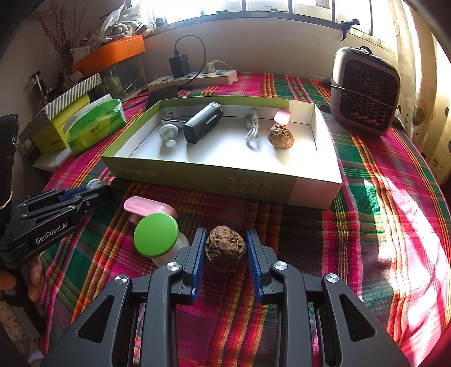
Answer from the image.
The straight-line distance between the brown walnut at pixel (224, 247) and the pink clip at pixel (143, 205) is 7.5 cm.
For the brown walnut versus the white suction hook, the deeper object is the white suction hook.
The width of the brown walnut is 2.7 cm.
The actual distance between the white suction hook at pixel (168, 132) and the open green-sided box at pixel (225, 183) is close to 11.9 cm.
